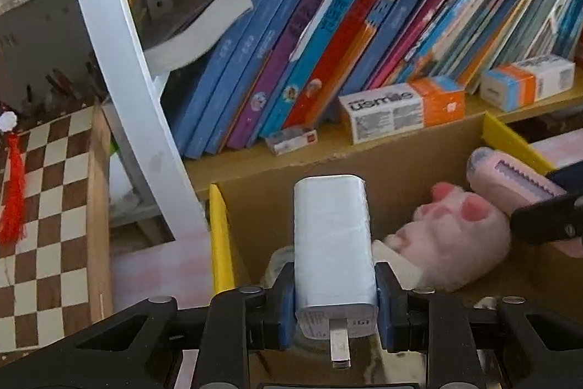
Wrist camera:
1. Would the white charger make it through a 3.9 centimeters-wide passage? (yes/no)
yes
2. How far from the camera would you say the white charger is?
12.3 centimeters
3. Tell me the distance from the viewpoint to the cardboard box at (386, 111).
45.9 centimeters
